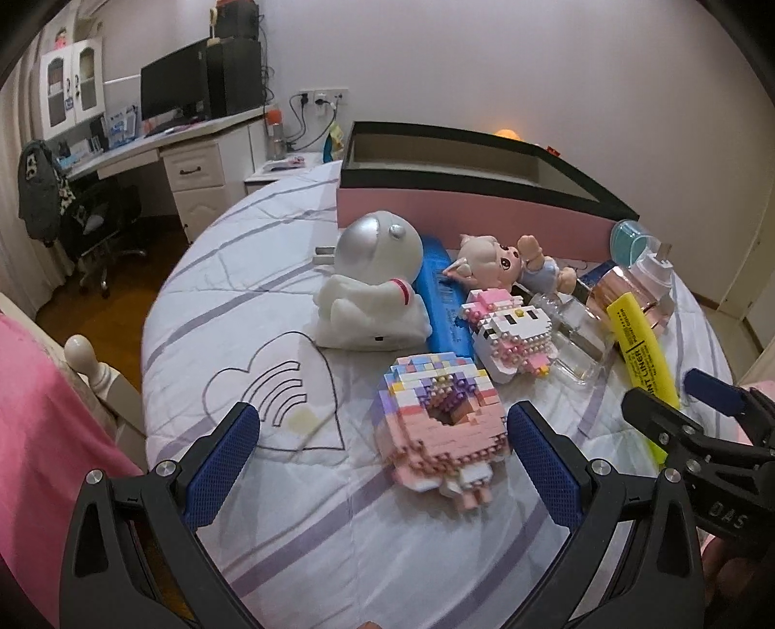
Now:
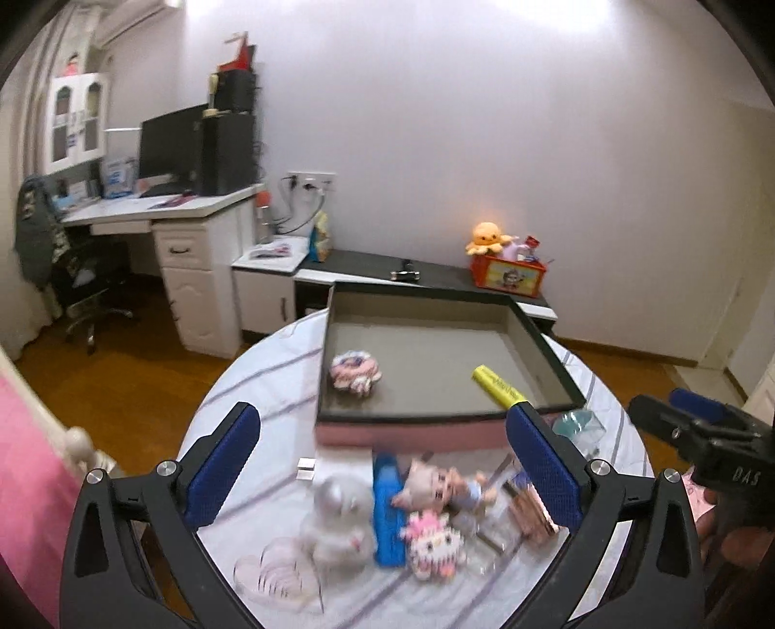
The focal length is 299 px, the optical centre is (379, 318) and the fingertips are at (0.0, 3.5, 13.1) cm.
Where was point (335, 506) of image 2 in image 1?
[366, 242]
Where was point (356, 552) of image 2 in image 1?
[401, 305]
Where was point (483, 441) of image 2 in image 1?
[538, 231]
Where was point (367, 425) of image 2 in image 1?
[404, 190]
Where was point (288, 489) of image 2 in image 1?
[303, 276]
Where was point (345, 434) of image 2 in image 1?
[376, 204]
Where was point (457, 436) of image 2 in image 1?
[512, 216]
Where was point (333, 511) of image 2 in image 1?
[361, 252]
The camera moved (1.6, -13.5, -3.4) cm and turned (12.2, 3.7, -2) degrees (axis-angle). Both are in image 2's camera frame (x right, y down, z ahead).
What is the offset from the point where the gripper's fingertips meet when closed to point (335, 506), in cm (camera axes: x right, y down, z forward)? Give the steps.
Same point in image 1: (366, 242)
Lens distortion: too large to triangulate
Estimated depth ~ 16.9 cm
Right of the camera ~ -2.9 cm
Down from the camera ~ 12.5 cm
Offset = (right, down, depth) - fingertips = (-2.9, 12.5, 16.9) - (0.0, 3.5, 13.1) = (-2.9, 9.0, 3.8) cm
Is that point where the fingertips would close? no
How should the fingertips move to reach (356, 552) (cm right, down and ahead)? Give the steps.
Same point in image 1: (401, 305)
Lens distortion: too large to triangulate
Estimated depth ~ 15.3 cm
Right of the camera ~ -1.6 cm
Down from the camera ~ 15.6 cm
Offset = (right, down, depth) - fingertips = (-1.6, 15.6, 15.3) - (0.0, 3.5, 13.1) = (-1.6, 12.1, 2.2) cm
Is that point where the fingertips would close? no
